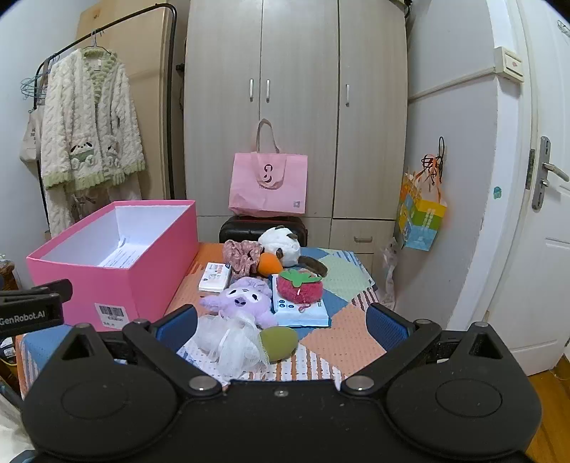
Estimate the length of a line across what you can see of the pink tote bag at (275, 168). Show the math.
Real span ~ 31.4 cm
Endpoints: (233, 165), (306, 171)
Span in the image = sqrt((306 - 233)**2 + (171 - 165)**2) = 73 px
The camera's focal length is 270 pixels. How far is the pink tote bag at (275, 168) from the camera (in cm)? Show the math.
Depth = focal length * real span / span in the image = 270 * 31.4 / 73 = 116.1 cm
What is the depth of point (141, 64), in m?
1.022
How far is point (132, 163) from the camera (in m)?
1.094
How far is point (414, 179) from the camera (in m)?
0.904
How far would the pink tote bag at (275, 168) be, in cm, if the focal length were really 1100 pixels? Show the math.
Depth = focal length * real span / span in the image = 1100 * 31.4 / 73 = 473.2 cm
